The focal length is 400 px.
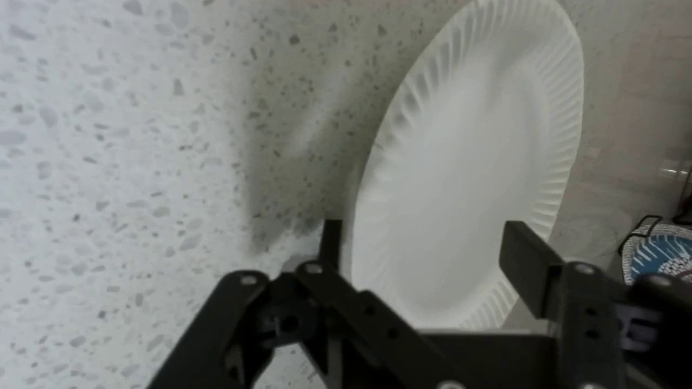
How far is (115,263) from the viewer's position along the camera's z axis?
10.6cm

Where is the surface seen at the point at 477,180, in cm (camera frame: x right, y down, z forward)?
(7.3, -0.9, 22.6)

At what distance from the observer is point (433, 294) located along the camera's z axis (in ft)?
0.76

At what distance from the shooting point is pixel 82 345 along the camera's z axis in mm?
107

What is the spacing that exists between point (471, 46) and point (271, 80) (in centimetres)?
10.1

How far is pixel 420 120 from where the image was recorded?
17.1 cm

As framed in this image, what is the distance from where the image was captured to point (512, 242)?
6.08 inches

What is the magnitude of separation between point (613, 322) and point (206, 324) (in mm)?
94

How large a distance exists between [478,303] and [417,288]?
0.08 metres

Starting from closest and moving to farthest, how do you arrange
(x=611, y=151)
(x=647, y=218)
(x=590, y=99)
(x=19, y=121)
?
1. (x=19, y=121)
2. (x=590, y=99)
3. (x=611, y=151)
4. (x=647, y=218)

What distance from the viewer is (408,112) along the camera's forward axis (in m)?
0.16

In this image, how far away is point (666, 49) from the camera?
1.473 feet

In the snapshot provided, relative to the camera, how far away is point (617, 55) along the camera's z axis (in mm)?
341

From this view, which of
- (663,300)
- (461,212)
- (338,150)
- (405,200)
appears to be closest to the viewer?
(663,300)

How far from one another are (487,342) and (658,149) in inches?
26.62

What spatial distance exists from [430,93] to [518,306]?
26.0 centimetres

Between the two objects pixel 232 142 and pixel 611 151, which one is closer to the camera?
pixel 232 142

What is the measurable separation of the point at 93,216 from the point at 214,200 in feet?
0.10

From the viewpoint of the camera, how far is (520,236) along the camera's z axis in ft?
0.49

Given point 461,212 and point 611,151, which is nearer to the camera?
point 461,212

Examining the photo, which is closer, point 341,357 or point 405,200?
point 341,357

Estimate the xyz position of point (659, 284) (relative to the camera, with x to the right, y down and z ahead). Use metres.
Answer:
(0.087, 0.025, 0.111)

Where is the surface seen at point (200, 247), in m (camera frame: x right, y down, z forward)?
(-0.046, 0.016, 0.122)
